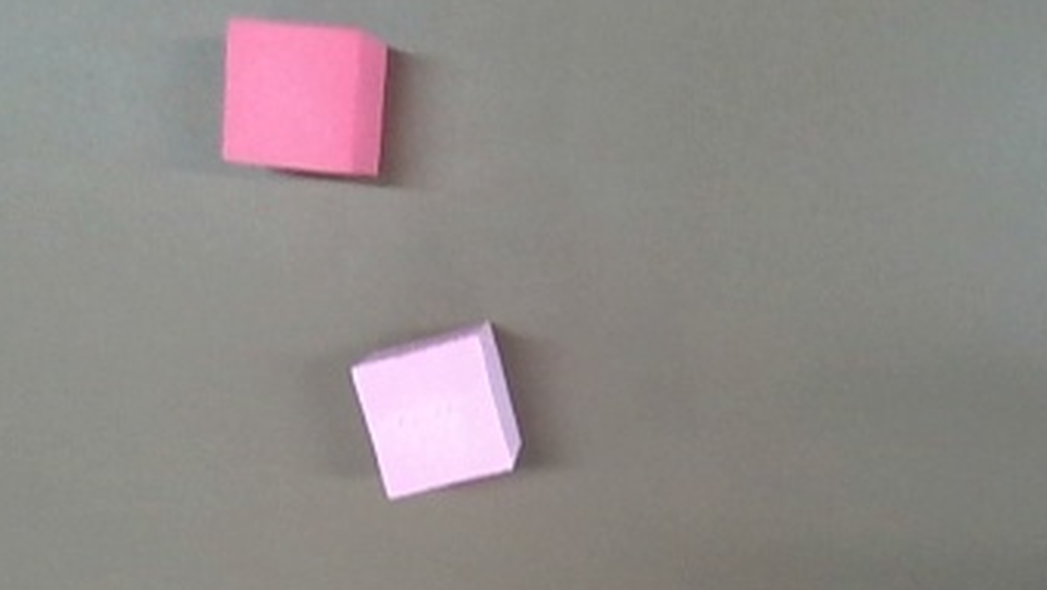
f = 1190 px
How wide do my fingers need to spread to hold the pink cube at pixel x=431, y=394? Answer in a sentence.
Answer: Edge to edge, the pink cube at pixel x=431, y=394 spans 2.5 inches.
